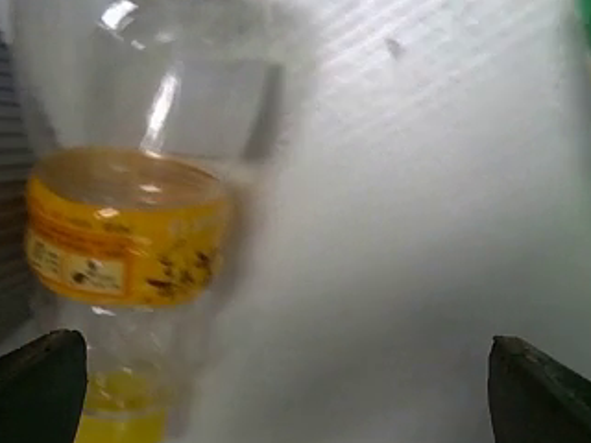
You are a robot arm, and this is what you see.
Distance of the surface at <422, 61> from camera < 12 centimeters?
no

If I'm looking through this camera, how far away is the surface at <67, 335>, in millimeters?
143 millimeters

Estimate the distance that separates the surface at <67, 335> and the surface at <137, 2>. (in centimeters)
12.4 centimeters

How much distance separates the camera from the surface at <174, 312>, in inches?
8.2 inches

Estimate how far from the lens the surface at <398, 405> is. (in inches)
9.0 inches

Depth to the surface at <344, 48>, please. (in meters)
0.219 meters

